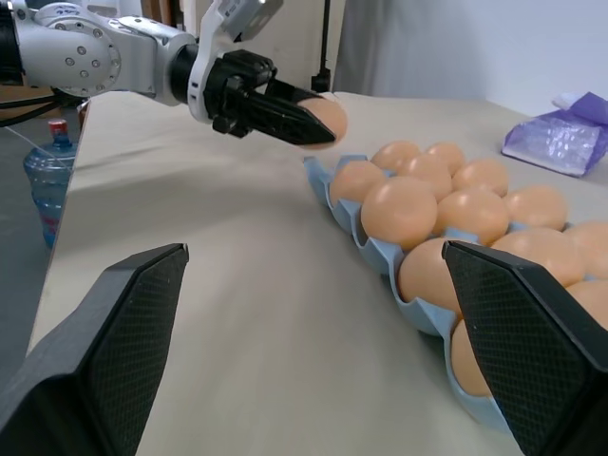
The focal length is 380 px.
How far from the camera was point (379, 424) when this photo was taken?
145 mm

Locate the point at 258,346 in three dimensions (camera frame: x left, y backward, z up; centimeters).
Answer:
(1.8, -17.3, -5.5)

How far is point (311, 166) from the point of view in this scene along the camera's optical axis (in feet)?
0.973

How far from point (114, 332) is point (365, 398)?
121mm

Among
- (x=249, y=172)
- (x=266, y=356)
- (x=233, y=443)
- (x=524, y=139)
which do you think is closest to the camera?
(x=233, y=443)

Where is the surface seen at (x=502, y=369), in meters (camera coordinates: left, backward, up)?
(-0.042, -0.076, -0.029)

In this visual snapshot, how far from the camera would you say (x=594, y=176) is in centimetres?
47.1

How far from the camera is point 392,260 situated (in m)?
0.191

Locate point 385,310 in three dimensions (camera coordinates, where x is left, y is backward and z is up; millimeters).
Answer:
(-48, -205, -46)

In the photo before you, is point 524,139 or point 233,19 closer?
point 233,19

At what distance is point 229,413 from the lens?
142mm

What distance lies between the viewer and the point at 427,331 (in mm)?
178

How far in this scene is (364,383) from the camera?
16.1cm

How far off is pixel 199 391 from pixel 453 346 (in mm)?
104

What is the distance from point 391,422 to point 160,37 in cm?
30.8

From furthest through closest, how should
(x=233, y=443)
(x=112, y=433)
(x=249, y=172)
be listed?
(x=249, y=172) → (x=233, y=443) → (x=112, y=433)

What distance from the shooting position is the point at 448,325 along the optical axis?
16.0cm

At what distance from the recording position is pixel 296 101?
1.069ft

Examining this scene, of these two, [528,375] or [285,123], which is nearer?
[528,375]

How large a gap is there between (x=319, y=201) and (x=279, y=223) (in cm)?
5.1

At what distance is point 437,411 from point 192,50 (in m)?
0.301

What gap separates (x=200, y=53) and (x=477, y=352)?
283 mm

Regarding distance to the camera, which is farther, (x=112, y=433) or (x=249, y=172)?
(x=249, y=172)
